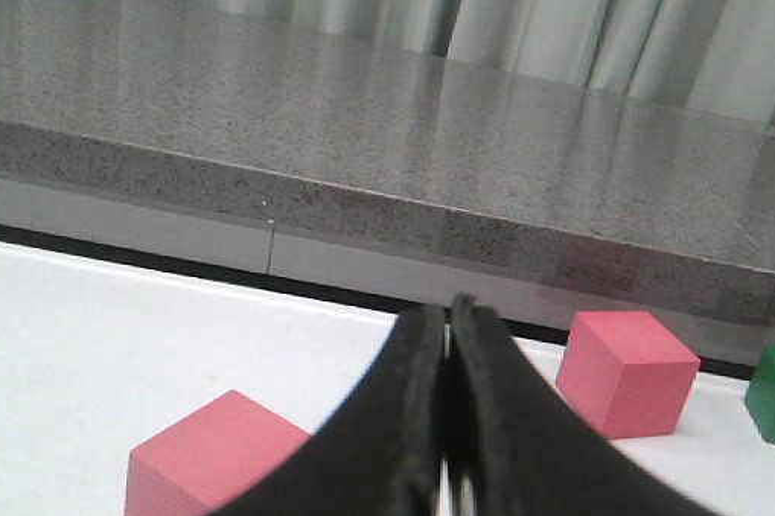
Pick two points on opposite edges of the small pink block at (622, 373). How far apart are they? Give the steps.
Actual span ~ 8.1 cm
Edge pixels: (564, 356), (687, 392)
Span in the image = sqrt((687 - 564)**2 + (392 - 356)**2) = 128 px
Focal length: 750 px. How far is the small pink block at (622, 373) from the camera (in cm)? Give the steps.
Depth = focal length * actual span / span in the image = 750 * 8.1 / 128 = 47.5 cm
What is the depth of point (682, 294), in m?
0.56
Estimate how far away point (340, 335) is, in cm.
53.1
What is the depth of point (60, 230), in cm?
56.1
